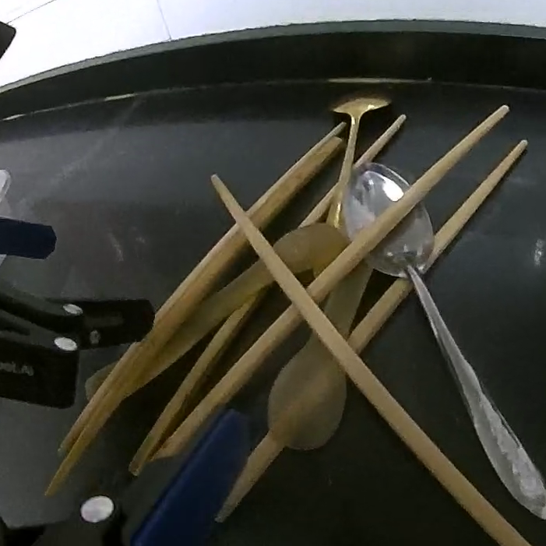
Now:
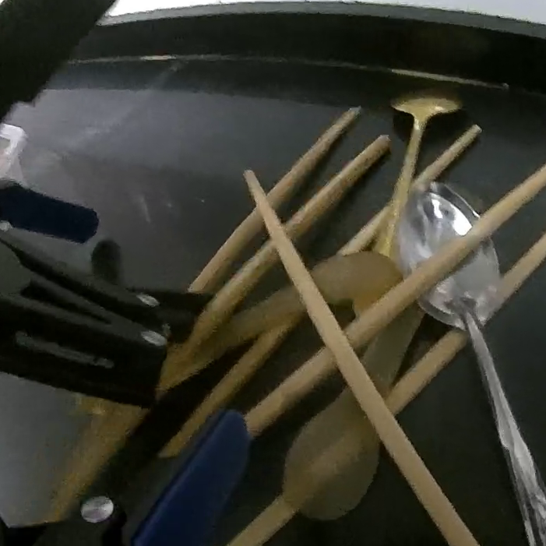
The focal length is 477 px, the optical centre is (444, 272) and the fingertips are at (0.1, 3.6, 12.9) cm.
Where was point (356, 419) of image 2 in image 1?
[324, 360]
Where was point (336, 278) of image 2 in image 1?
[296, 250]
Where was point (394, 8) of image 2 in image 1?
[324, 25]
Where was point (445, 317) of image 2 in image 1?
[389, 269]
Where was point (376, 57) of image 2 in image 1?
[314, 70]
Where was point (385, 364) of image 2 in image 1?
[342, 315]
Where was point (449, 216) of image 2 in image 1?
[381, 183]
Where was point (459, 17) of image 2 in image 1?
[381, 25]
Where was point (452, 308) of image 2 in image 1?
[395, 262]
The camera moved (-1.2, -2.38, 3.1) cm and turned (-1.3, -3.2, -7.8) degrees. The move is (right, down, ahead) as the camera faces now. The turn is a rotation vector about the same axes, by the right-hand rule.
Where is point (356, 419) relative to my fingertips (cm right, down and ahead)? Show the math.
In image 1: (324, 360)
Lens distortion: small
With the camera's turn undone = (324, 360) rotated by (1.3, 3.2, 7.8) degrees = (342, 333)
Shift in y = 333 - 419 = -86 px
Pixels from centre = 333 - 272 = 61 px
Depth = (focal length * move down - pixels from centre * move ahead) / shift = (477 * (-2.38) - 61 * 3.1) / (-86) = (-1135.26 - 189.1) / (-86) = -1324.36 / (-86) = 15.4 cm
Right of the camera ~ -3.0 cm
Down from the camera ~ 5.0 cm
From the fingertips = (right, down, depth) - fingertips = (-3.0, 5.0, 15.4) - (0.1, 3.6, 12.9) = (-3.1, 1.4, 2.5) cm
Between the fingers? no
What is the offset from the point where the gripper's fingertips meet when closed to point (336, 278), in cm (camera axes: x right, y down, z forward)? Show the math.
In image 1: (296, 250)
Lens distortion: small
With the camera's turn undone = (296, 250) rotated by (1.3, 3.2, 7.8) degrees = (329, 222)
Shift in y = 222 - 278 = -56 px
Pixels from centre = 222 - 272 = -50 px
Depth = (focal length * move down - pixels from centre * move ahead) / shift = (477 * (-2.38) - (-50) * 3.1) / (-56) = (-1135.26 - (-155)) / (-56) = -980.26 / (-56) = 17.5 cm
Right of the camera = (x - centre x) * depth / focal length = (336 - 444) * 17.5 / 477 = -4.0 cm
Down from the camera = (y - centre y) * depth / focal length = (278 - 272) * 17.5 / 477 = 0.2 cm
From the fingertips = (right, down, depth) - fingertips = (-4.0, 0.2, 17.5) - (0.1, 3.6, 12.9) = (-4.1, -3.4, 4.6) cm
Between the fingers? no
